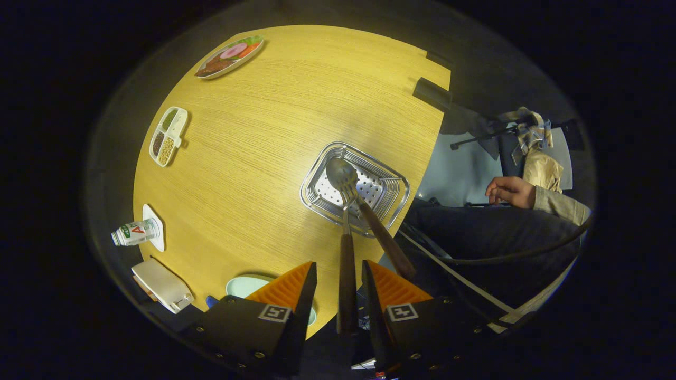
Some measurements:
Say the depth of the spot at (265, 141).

0.254 metres.

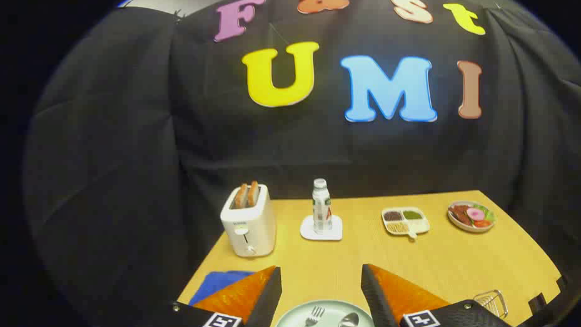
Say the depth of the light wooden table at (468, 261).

0.350 metres.

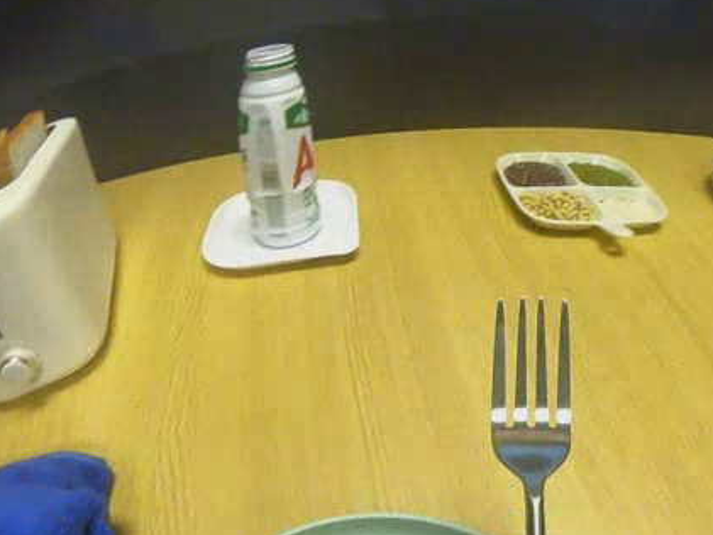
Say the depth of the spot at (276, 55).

0.405 metres.

